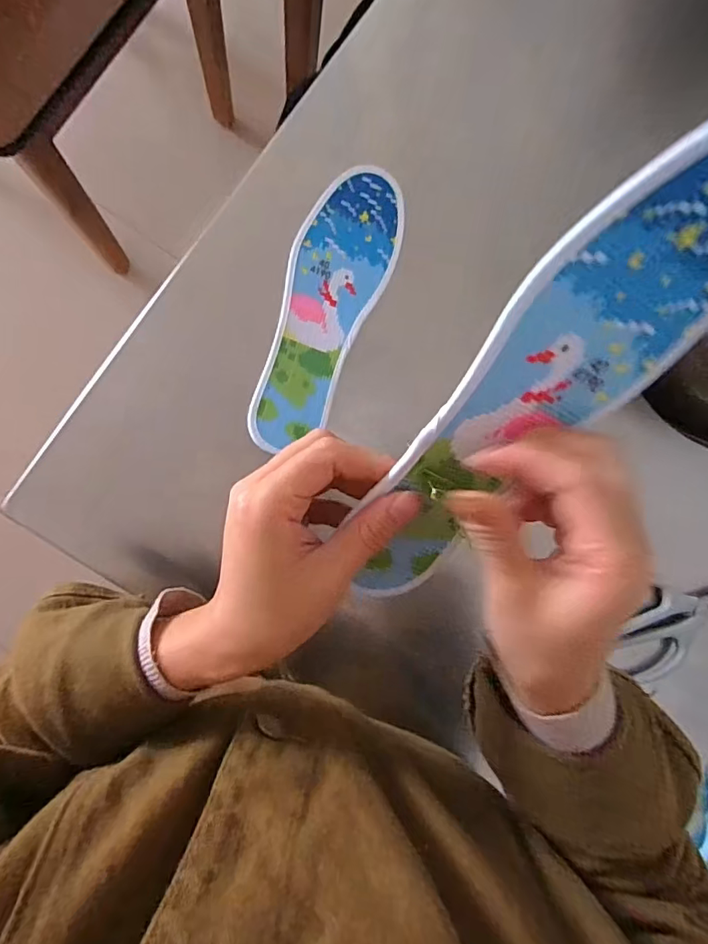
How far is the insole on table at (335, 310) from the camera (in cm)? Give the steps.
Endpoints: (383, 171), (260, 449)
Actual span ≈ 24.6 cm
Span in pixels = √((383 - 260)² + (449 - 171)²) = 304 px
Focal length ≈ 520 px
Distance from the camera = focal length · actual span / span in pixels = 520 · 24.6 / 304 = 42.1 cm
